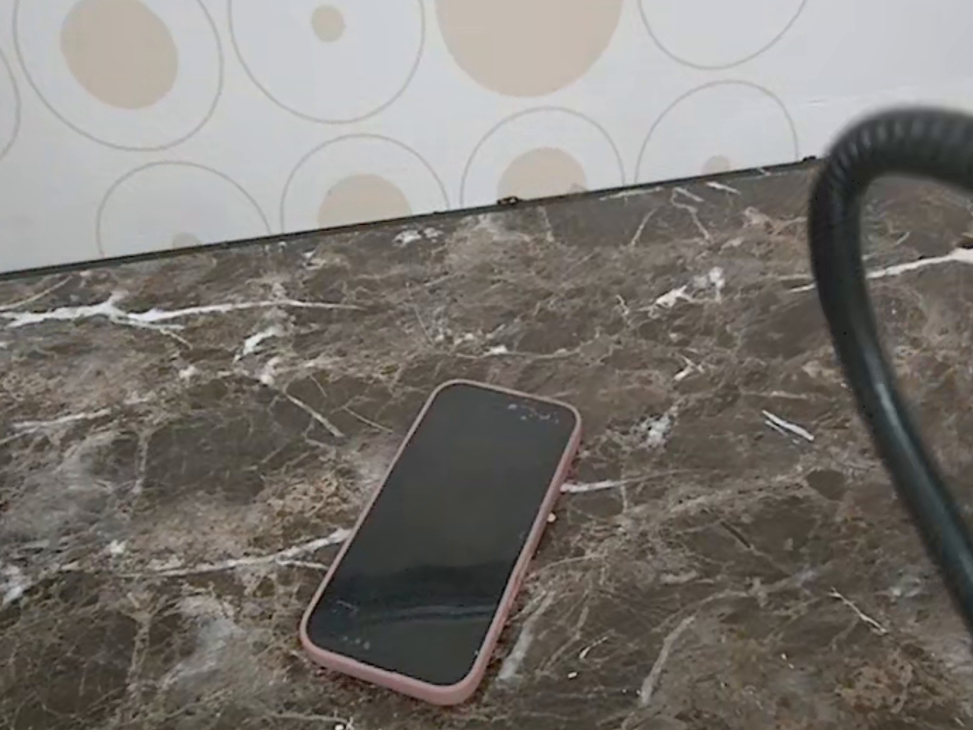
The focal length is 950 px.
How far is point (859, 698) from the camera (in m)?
0.344
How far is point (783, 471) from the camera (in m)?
0.416
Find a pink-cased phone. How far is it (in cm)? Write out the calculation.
Position in the image: (443, 536)
Endpoints: (370, 504), (528, 572)
Size in the image = √((528 − 370)² + (572 − 504)²) = 172 px
True size ≈ 7.5 cm
Distance = focal length × true size / size in the image = 950 × 7.5 / 172 = 41.4 cm
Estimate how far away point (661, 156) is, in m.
0.592
